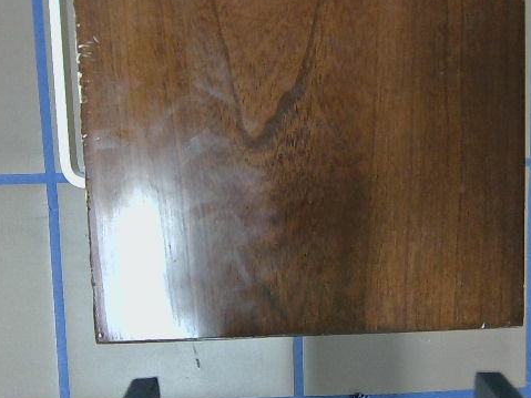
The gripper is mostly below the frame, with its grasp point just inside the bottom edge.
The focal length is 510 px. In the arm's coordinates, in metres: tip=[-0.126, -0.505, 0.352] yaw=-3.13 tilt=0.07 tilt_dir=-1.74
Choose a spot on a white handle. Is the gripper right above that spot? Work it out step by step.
White handle: at (74, 176)
Where the gripper would land: (292, 285)
Offset right in the picture ~ -0.155 m
Offset up in the picture ~ 0.071 m
Picture right, in the arm's axes = (cos(yaw), sin(yaw)) = (cos(-3.13), sin(-3.13)) = (-1.000, -0.012)
Picture up, in the arm's axes = (-sin(yaw), cos(yaw)) = (0.012, -1.000)
Move = offset right * picture right + offset up * picture up = -0.155 * (-1.000, -0.012) + 0.071 * (0.012, -1.000) = (0.156, -0.069) m
New position = tip + move = (-0.126, -0.505) + (0.156, -0.069) = (0.030, -0.574) m
Length of the move = sqrt(0.156**2 + (-0.069)**2) = 0.171 m
Lined up (within 0.02 m)? 0.171 >= 0.02, so no
